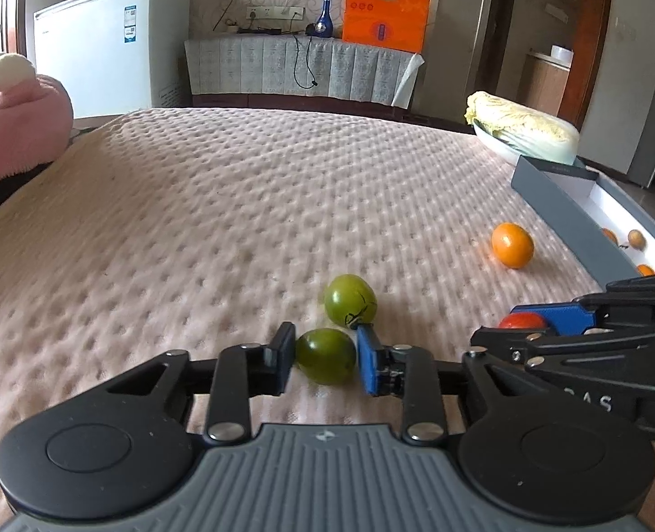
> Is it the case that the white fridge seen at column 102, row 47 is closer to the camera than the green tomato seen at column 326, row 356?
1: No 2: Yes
1
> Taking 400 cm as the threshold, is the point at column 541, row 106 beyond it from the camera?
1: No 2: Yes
1
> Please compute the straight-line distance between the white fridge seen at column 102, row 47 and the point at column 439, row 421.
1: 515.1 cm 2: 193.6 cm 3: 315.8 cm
2
